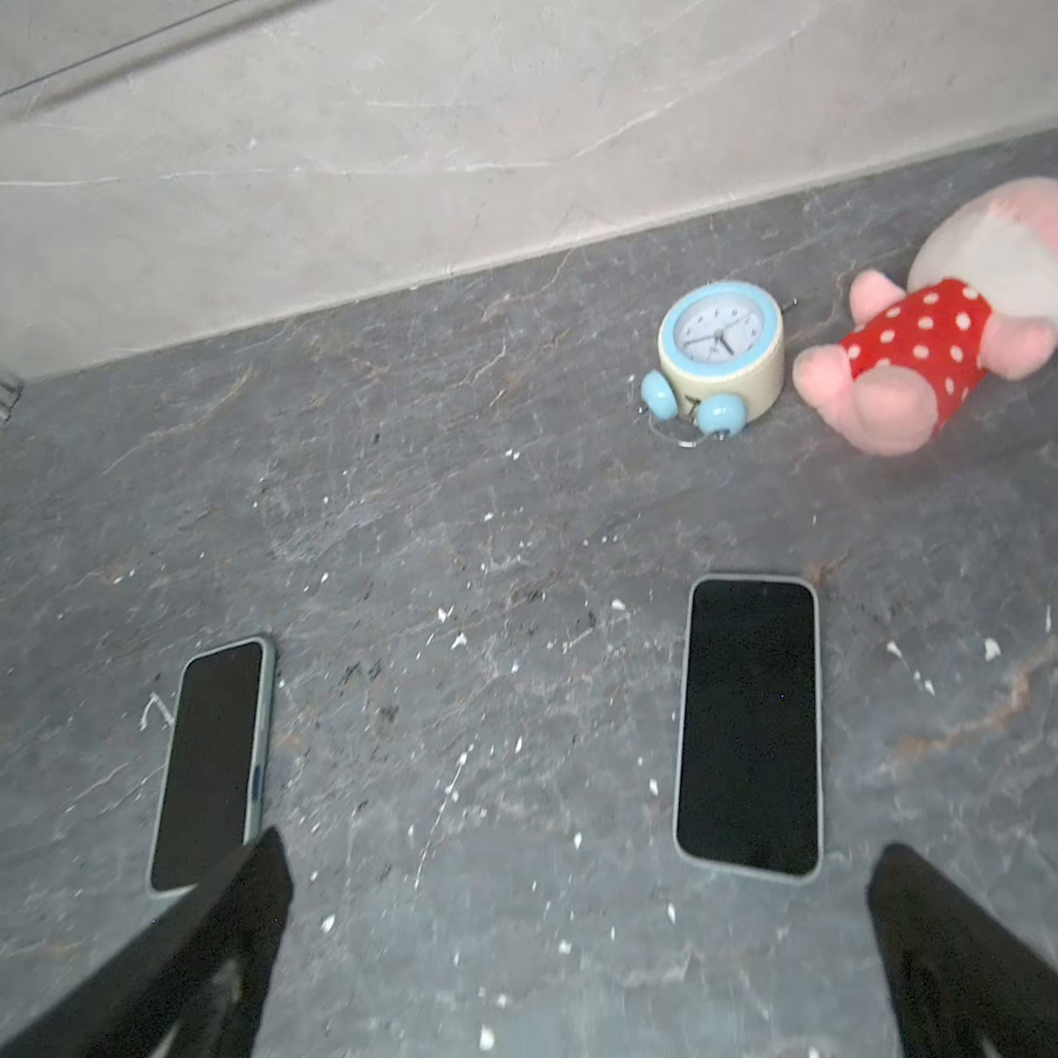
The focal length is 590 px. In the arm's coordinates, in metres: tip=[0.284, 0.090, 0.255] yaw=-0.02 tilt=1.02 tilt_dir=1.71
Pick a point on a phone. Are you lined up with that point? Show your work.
Phone: at (748, 780)
Spot straight below the gripper: (694, 892)
Gap right in the image: about 0.035 m
Gap up in the image: about 0.048 m
Image right, in the arm's axes = (cos(yaw), sin(yaw)) = (cos(-0.02), sin(-0.02)) = (1.000, -0.020)
Image up, in the arm's axes = (-sin(yaw), cos(yaw)) = (0.020, 1.000)
Move = gap right * image right + gap up * image up = 0.035 * (1.000, -0.020) + 0.048 * (0.020, 1.000) = (0.036, 0.047) m
New position = tip + move = (0.284, 0.090) + (0.036, 0.047) = (0.320, 0.137) m
Distance to move = sqrt(0.036^2 + 0.047^2) = 0.059 m
Lined up (within 0.02 m)? 0.059 >= 0.02, so no
